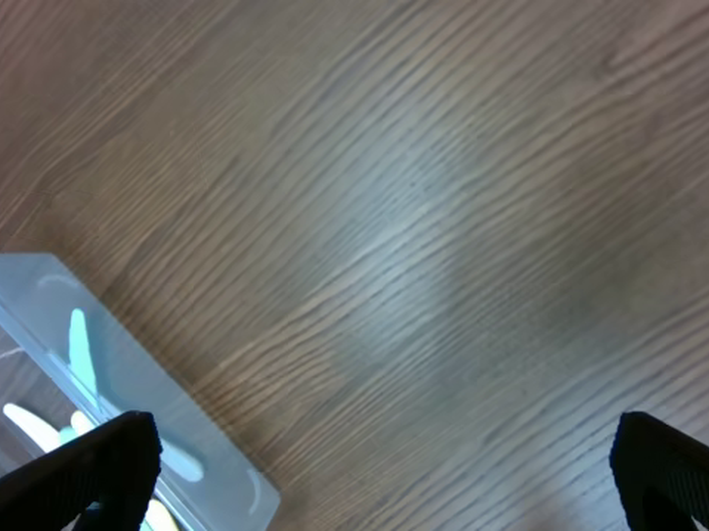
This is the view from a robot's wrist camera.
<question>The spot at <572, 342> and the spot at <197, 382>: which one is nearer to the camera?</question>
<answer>the spot at <572, 342></answer>
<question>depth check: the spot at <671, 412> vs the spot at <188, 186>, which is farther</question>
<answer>the spot at <188, 186></answer>
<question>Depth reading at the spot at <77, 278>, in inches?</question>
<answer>16.7 inches</answer>
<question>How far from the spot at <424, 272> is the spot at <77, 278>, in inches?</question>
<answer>11.8 inches</answer>
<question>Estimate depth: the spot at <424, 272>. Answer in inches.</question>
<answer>13.8 inches</answer>
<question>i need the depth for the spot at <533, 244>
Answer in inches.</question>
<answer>13.0 inches</answer>
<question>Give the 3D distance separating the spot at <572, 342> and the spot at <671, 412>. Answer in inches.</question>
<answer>3.2 inches</answer>
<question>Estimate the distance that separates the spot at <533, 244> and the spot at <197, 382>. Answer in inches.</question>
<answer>11.4 inches</answer>
